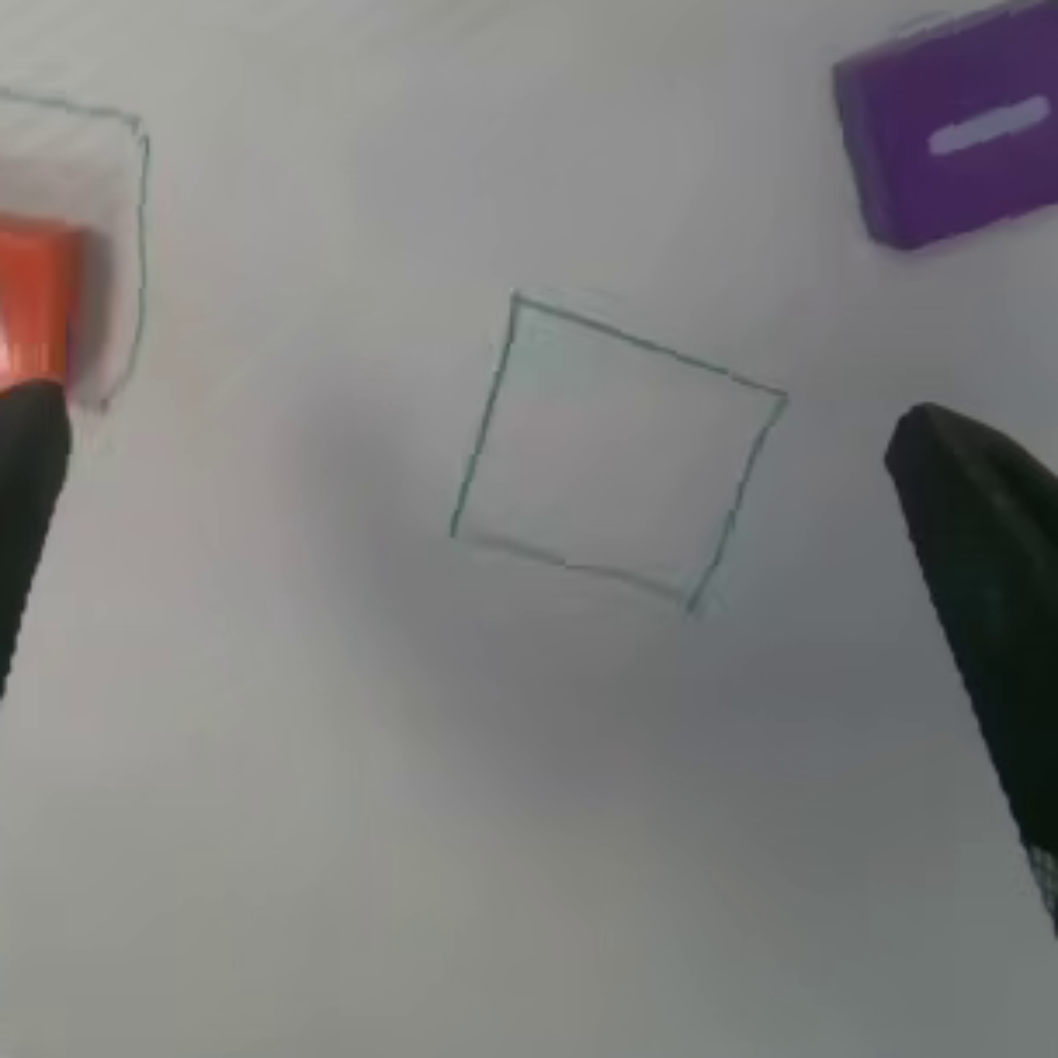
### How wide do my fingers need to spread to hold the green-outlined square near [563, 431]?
5.1 centimeters

